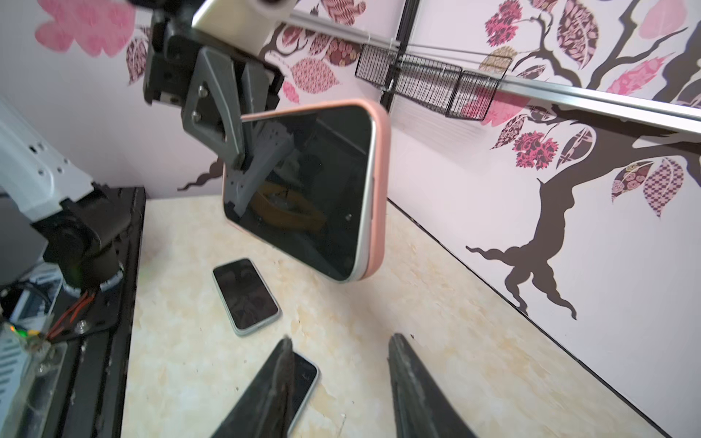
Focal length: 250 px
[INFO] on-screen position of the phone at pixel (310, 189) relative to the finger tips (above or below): above
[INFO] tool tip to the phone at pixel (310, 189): 0.068 meters
